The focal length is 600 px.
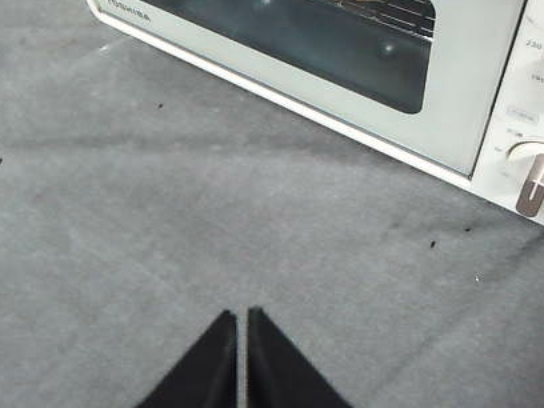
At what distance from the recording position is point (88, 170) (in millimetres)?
424

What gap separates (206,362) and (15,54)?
0.466 metres

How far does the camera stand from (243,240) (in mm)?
383

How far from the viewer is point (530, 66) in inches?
9.70

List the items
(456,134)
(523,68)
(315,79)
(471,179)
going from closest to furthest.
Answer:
(523,68) → (456,134) → (471,179) → (315,79)

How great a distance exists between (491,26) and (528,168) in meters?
0.086

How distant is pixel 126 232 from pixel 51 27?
0.711 ft

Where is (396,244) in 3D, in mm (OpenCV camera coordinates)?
(75, 25, 370)

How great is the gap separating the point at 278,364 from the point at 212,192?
310 millimetres

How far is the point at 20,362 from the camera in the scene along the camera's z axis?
1.192ft

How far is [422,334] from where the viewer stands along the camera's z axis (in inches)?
13.53

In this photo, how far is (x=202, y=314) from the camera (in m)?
0.364

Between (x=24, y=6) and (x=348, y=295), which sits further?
(x=24, y=6)

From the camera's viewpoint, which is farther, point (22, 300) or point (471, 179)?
point (22, 300)

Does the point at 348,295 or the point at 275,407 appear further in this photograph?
the point at 348,295

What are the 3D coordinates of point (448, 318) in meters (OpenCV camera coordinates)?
(0.098, 0.064, 0.346)

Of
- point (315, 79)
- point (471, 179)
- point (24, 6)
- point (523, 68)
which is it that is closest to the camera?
point (523, 68)

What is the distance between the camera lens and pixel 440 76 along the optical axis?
0.288 meters

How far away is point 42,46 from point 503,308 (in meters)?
0.399

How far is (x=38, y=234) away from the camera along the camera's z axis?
1.326ft

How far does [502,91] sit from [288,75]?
0.148m

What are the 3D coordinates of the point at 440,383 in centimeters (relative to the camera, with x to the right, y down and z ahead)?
(8.9, 9.5, 33.0)

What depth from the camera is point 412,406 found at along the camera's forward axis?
1.072 ft
